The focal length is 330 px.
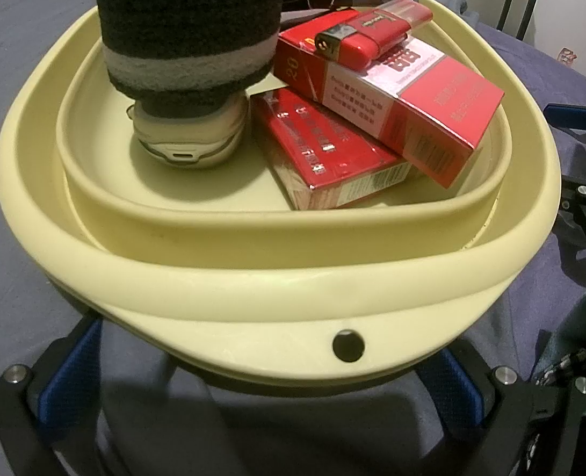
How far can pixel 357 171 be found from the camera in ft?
0.363

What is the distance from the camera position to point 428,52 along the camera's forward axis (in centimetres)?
11.3

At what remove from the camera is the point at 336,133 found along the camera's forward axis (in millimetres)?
117

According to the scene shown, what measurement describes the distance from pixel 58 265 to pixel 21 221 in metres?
0.025

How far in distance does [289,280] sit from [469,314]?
0.047 metres

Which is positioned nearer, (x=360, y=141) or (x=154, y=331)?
(x=154, y=331)

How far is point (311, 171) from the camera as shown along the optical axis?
0.359 feet

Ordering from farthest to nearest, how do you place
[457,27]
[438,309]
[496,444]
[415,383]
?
1. [457,27]
2. [415,383]
3. [438,309]
4. [496,444]

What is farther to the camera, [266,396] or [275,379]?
[266,396]

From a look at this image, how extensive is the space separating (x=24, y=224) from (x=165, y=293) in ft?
0.171

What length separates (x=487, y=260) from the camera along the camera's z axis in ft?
0.254

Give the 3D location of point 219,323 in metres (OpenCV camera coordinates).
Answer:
(-0.015, 0.018, 0.067)

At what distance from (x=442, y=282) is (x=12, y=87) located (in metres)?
0.278

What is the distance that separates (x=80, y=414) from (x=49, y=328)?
0.150 feet

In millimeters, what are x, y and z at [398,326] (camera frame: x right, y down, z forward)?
(24, 20, 71)

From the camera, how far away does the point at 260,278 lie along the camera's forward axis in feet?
0.225

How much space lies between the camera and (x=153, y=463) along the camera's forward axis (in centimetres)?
7.4

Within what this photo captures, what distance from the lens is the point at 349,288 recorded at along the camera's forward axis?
0.070 metres

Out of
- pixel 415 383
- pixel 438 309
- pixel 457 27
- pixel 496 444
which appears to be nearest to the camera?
pixel 496 444

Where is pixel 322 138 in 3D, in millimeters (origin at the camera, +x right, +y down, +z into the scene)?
(11, -35, 116)

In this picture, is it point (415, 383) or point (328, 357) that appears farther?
point (415, 383)

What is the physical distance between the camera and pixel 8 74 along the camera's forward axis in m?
0.164

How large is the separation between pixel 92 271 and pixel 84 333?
0.030 meters
